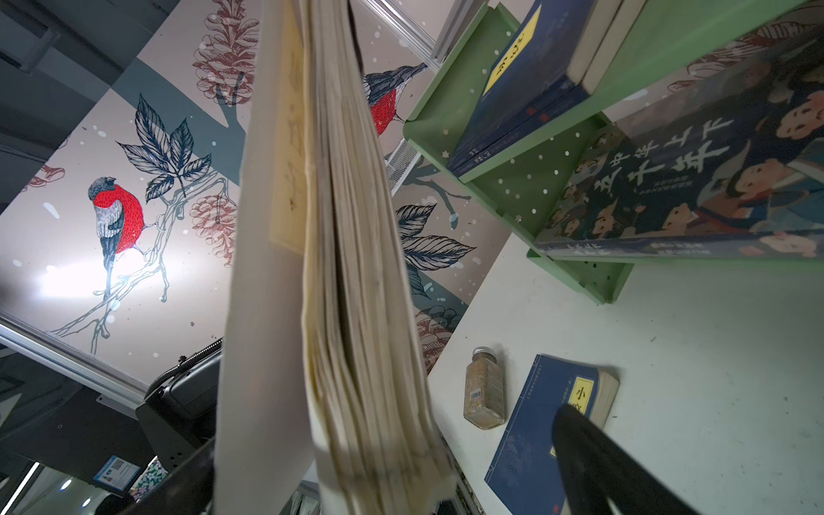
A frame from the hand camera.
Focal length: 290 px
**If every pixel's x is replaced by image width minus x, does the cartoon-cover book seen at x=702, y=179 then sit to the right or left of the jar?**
Left.

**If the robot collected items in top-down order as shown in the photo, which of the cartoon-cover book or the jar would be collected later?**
The jar.

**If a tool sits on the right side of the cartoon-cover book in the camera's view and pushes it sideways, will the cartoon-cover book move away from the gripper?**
No.

